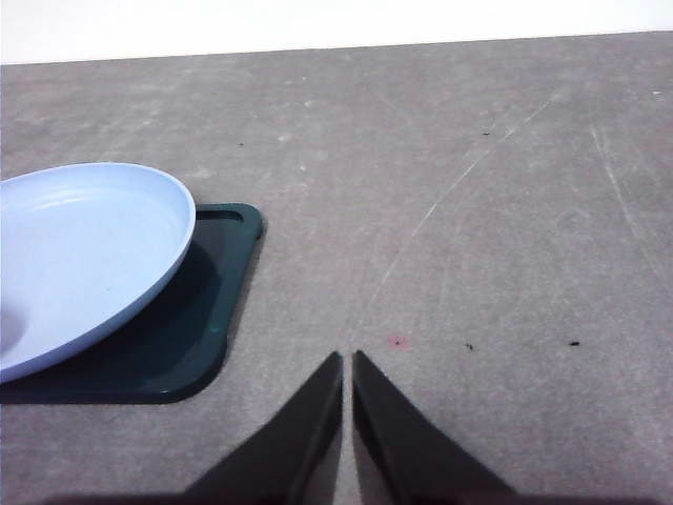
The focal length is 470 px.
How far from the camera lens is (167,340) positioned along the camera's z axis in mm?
256

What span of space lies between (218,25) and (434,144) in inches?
15.94

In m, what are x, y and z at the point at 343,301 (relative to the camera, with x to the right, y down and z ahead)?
(-0.001, 0.029, 0.279)

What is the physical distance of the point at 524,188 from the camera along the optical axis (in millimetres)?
361

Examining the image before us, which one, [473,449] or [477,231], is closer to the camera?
[473,449]

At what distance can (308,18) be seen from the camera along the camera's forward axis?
647 millimetres

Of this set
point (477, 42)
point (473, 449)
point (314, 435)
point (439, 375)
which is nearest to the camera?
point (314, 435)

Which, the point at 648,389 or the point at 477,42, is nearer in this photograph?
the point at 648,389

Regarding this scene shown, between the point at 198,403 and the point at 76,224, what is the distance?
0.604 feet

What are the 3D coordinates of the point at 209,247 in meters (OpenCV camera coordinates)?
(-0.091, -0.002, 0.318)

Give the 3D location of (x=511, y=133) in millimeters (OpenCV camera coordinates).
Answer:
(151, -107, 434)

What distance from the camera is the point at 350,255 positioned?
31.1cm

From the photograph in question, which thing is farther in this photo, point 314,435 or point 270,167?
point 270,167

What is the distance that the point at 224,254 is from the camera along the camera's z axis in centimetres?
31.2

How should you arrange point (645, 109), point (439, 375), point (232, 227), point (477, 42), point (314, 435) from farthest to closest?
point (477, 42)
point (645, 109)
point (232, 227)
point (439, 375)
point (314, 435)

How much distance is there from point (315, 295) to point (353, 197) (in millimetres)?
109

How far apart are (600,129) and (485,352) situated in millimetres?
291

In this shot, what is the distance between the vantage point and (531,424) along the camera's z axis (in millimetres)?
212

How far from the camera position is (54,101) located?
1.854ft

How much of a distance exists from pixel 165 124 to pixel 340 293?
1.043 ft

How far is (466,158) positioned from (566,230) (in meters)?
0.12

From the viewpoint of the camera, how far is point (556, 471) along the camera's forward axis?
0.20m

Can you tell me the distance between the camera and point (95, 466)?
0.683 feet
